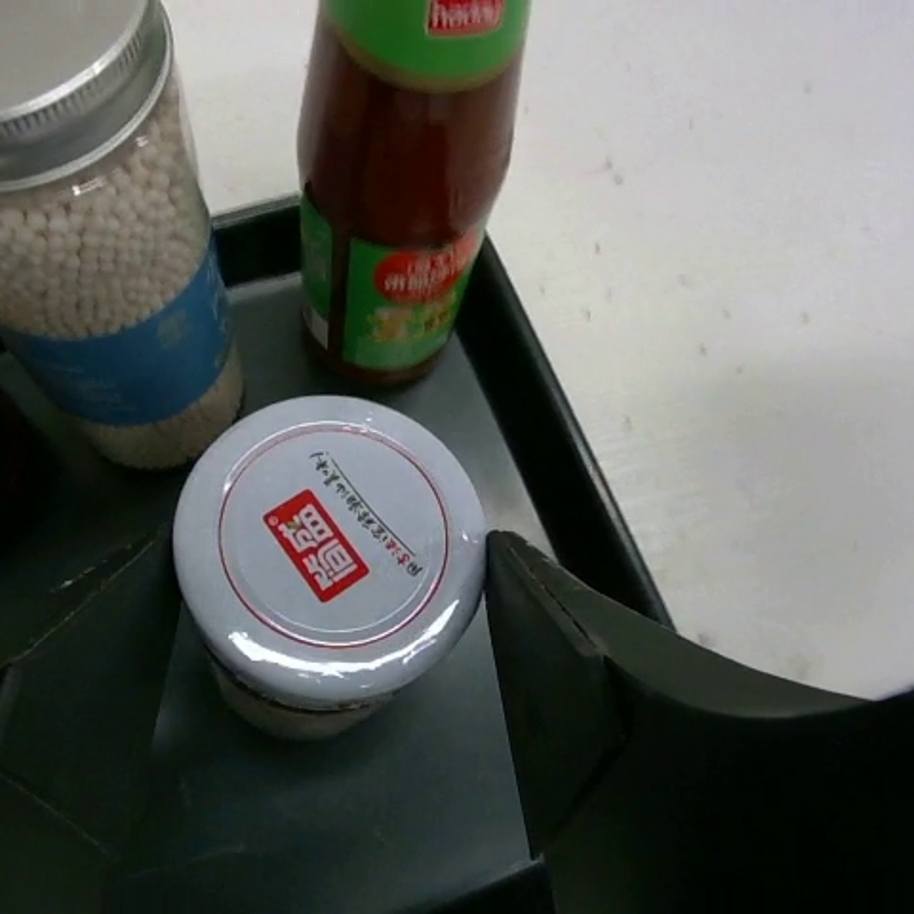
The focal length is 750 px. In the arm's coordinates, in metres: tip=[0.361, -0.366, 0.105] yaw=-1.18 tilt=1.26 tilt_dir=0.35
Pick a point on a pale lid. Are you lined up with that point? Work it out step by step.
Pale lid: at (328, 522)
Spot straight below the gripper: (331, 550)
Gap right in the image ≈ -0.001 m
Gap up in the image ≈ 0.002 m
Image right, in the arm's axes = (cos(yaw), sin(yaw)) = (cos(-1.18), sin(-1.18)) = (0.381, -0.925)
Image up, in the arm's axes = (-sin(yaw), cos(yaw)) = (0.925, 0.381)
Move = gap right × image right + gap up × image up = -0.001 × (0.381, -0.925) + 0.002 × (0.925, 0.381) = (0.001, 0.002) m
Target = tip + move = (0.361, -0.366) + (0.001, 0.002) = (0.362, -0.364) m
Distance to move = √(0.001² + 0.002²) = 0.002 m
Lined up (within 0.02 m)? 0.002 < 0.02, so yes
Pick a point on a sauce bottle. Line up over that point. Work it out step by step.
Sauce bottle: at (410, 105)
Spot straight below the gripper: (331, 550)
Gap right in the image ≈ 0.013 m
Gap up in the image ≈ 0.080 m
Image right, in the arm's axes = (cos(yaw), sin(yaw)) = (cos(-1.18), sin(-1.18)) = (0.381, -0.925)
Image up, in the arm's axes = (-sin(yaw), cos(yaw)) = (0.925, 0.381)
Move = gap right × image right + gap up × image up = 0.013 × (0.381, -0.925) + 0.080 × (0.925, 0.381) = (0.079, 0.018) m
Target = tip + move = (0.361, -0.366) + (0.079, 0.018) = (0.440, -0.348) m
Distance to move = √(0.079² + 0.018²) = 0.081 m
Lined up before moving (within 0.02 m)? 0.081 ≥ 0.02, so no
